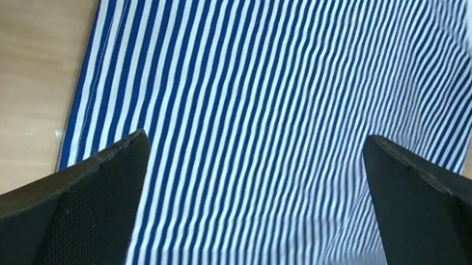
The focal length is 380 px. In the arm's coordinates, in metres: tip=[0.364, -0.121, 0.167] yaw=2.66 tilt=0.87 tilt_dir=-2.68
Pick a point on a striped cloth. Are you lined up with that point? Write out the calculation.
Striped cloth: pixel (267, 34)
Where the gripper would land, going straight down: (139, 82)
Offset right in the picture ~ 0.110 m
Offset up in the picture ~ 0.031 m
Picture right, in the arm's axes = (cos(yaw), sin(yaw)) = (cos(2.66), sin(2.66)) = (-0.886, 0.463)
Picture up, in the arm's axes = (-sin(yaw), cos(yaw)) = (-0.463, -0.886)
Move = offset right * picture right + offset up * picture up = 0.110 * (-0.886, 0.463) + 0.031 * (-0.463, -0.886) = (-0.112, 0.023) m
New position = tip + move = (0.364, -0.121) + (-0.112, 0.023) = (0.252, -0.098) m
Length of the move = sqrt((-0.112)**2 + 0.023**2) = 0.114 m
Lined up (within 0.02 m)? 0.114 >= 0.02, so no
